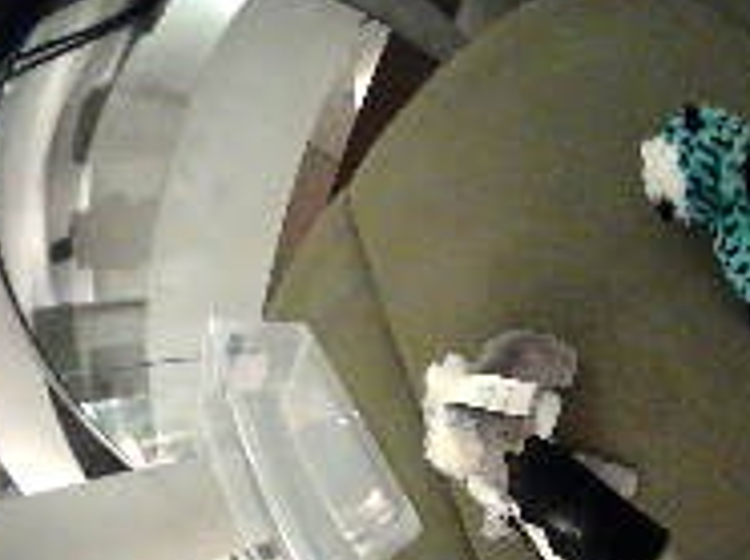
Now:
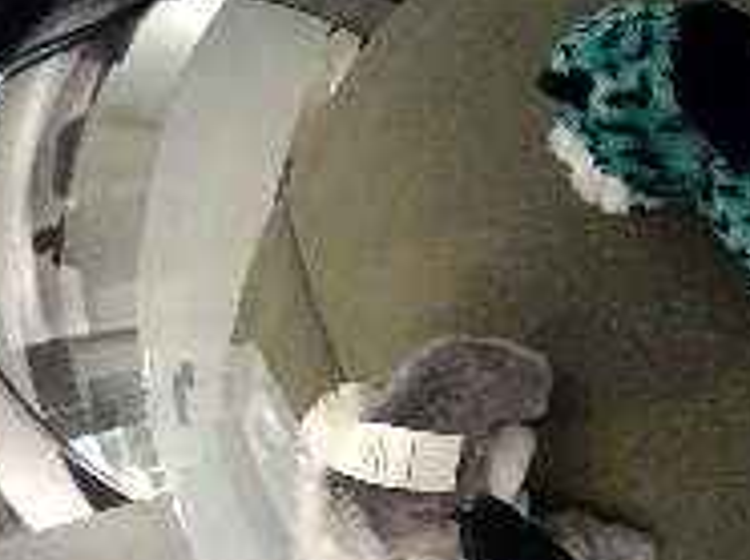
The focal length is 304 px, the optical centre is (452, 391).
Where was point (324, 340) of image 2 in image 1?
[382, 321]
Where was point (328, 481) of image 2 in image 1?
[451, 408]
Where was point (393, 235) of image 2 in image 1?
[460, 248]
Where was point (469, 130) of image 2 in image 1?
[530, 180]
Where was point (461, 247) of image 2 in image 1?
[517, 268]
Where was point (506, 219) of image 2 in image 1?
[552, 253]
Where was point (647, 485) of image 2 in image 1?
[633, 438]
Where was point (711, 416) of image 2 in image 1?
[676, 395]
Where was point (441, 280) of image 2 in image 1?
[499, 288]
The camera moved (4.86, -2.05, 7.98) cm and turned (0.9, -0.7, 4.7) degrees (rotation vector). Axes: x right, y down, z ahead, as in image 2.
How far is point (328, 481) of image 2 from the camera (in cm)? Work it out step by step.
Same point in image 1: (451, 408)
Lens distortion: too large to triangulate
Estimated depth ≈ 10.7 cm
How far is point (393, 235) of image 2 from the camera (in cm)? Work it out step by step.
Same point in image 1: (460, 248)
Lens distortion: too large to triangulate
Estimated depth ≈ 23.3 cm
